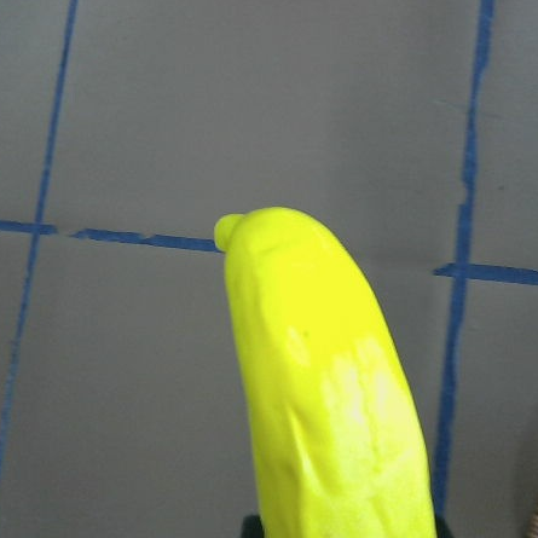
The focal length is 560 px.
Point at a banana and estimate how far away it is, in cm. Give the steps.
Location: (341, 466)
Edges: (244, 390), (399, 364)
Apparent span = sqrt((399 - 244)^2 + (390 - 364)^2) = 157 px
True span: about 3.7 cm
Depth = focal length * true span / apparent span = 560 * 3.7 / 157 = 13.2 cm
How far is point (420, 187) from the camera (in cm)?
39.7
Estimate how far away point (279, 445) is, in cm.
12.4
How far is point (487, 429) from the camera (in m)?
0.36
